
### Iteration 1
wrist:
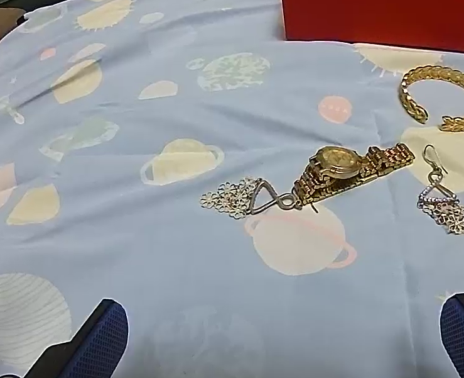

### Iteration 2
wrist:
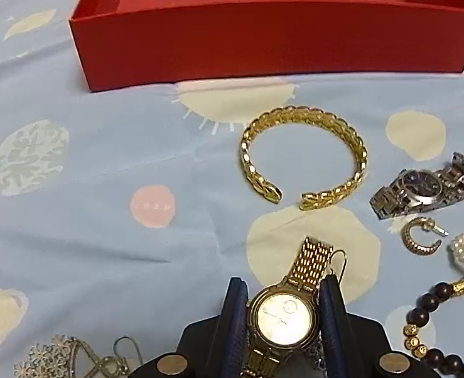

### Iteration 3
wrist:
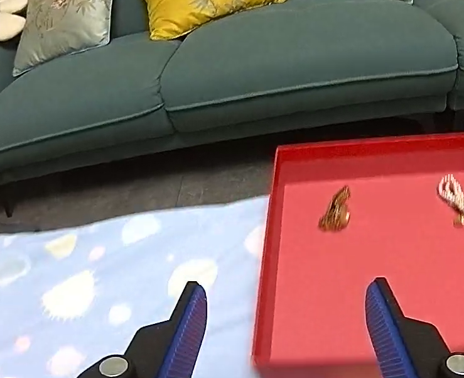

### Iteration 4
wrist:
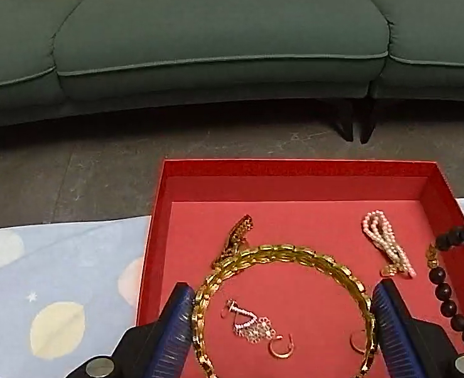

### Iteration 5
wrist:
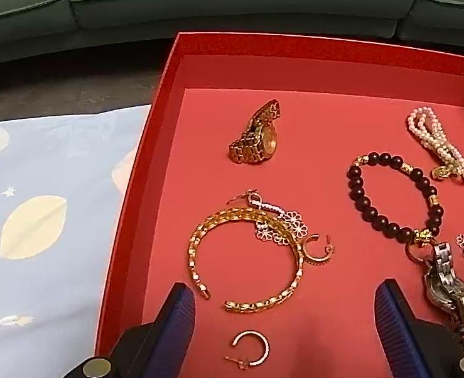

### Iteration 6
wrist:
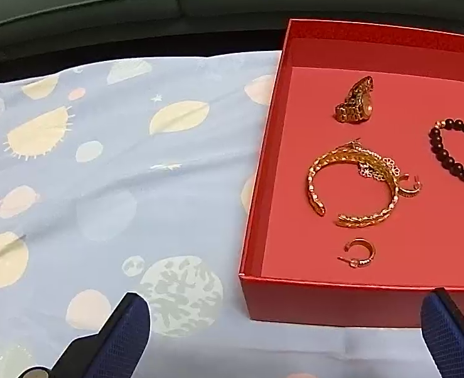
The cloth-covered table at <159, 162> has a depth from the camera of 27.7 centimetres.
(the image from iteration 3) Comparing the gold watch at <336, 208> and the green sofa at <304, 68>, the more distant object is the green sofa.
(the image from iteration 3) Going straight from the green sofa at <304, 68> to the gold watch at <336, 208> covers 53.5 centimetres.
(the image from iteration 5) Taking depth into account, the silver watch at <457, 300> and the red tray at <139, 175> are 16.6 centimetres apart.
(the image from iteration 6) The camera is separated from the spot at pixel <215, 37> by 93.0 centimetres.
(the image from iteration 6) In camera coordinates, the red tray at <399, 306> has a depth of 16.1 centimetres.
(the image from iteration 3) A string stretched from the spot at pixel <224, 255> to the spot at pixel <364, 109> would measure 64.8 centimetres.
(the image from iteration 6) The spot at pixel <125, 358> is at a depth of 9.2 centimetres.
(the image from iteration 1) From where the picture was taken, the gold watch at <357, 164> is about 18.2 centimetres away.
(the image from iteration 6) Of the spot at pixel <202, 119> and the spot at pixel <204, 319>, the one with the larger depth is the spot at pixel <202, 119>.
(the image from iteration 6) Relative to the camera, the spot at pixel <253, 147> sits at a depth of 27.7 centimetres.
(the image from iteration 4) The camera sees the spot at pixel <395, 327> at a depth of 9.0 centimetres.
